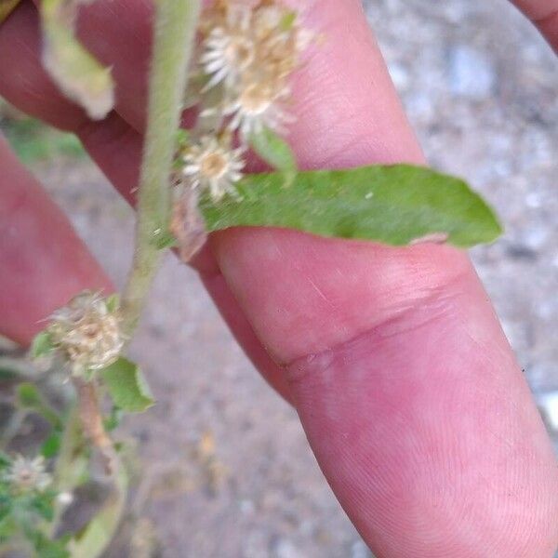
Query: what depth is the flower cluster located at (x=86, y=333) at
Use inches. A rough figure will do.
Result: Approx. 4in.
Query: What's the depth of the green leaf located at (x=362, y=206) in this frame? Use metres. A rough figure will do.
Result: Approx. 0.12m.
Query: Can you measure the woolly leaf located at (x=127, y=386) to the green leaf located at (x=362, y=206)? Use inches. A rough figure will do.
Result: Approx. 1in.
